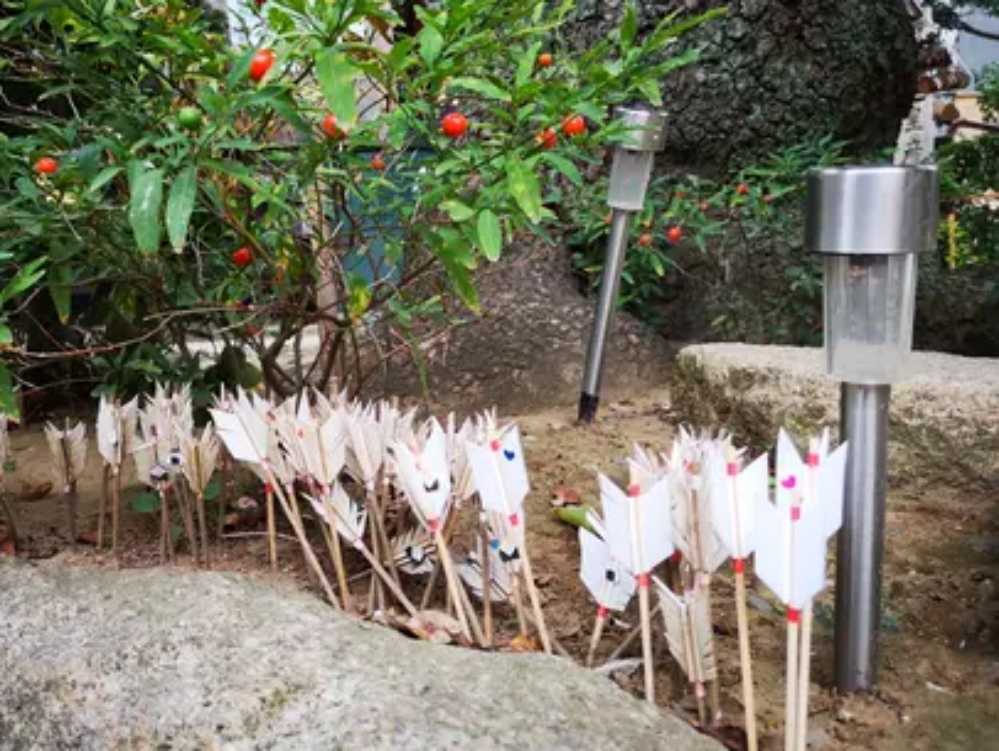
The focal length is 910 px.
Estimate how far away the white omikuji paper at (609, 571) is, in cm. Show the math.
Endpoints: (578, 530), (630, 600)
Physical size ≈ 4.0 cm
Size in the image = √((630 - 578)² + (600 - 530)²) = 87 px
Depth = focal length × physical size / size in the image = 910 × 4.0 / 87 = 41.8 cm
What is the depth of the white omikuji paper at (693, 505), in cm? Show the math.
Endpoints: (678, 449), (706, 575)
Physical size ≈ 5.4 cm
Size in the image = √((706 - 678)² + (575 - 449)²) = 129 px
Depth = focal length × physical size / size in the image = 910 × 5.4 / 129 = 38.1 cm
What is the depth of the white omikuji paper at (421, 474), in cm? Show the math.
Endpoints: (423, 425), (436, 529)
Physical size ≈ 5.0 cm
Size in the image = √((436 - 423)² + (529 - 425)²) = 105 px
Depth = focal length × physical size / size in the image = 910 × 5.0 / 105 = 43.3 cm
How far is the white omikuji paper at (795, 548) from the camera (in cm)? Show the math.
Endpoints: (797, 483), (790, 609)
Physical size ≈ 4.8 cm
Size in the image = √((797 - 790)² + (609 - 483)²) = 126 px
Depth = focal length × physical size / size in the image = 910 × 4.8 / 126 = 34.7 cm
